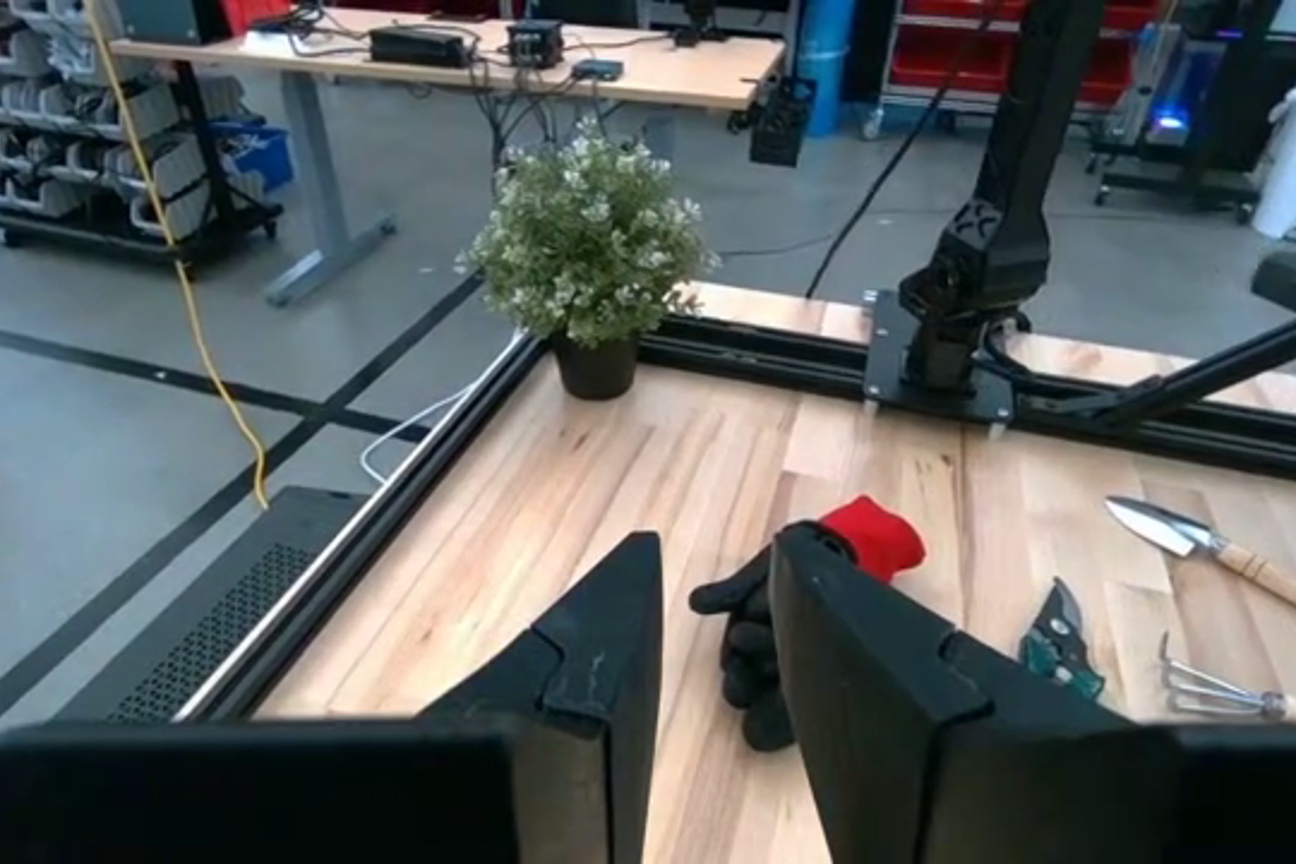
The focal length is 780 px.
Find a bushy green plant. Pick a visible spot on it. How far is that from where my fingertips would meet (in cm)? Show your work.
Where the fingertips would meet: pixel (721, 575), depth ≈ 11.0 cm
Bushy green plant: pixel (586, 250), depth ≈ 57.7 cm
Forward = object depth - fingertip depth = 57.7 - 11.0 = 46.7 cm
Right of the fingertips ≈ -5.7 cm
Down from the fingertips ≈ -15.9 cm
Straight-line distance = √(forward² + right² + down²) = √(46.7² + (-5.7)² + (-15.9)²) = 49.7 cm
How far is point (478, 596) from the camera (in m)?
0.513
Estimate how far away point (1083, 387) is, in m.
0.686
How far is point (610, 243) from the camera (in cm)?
57.2
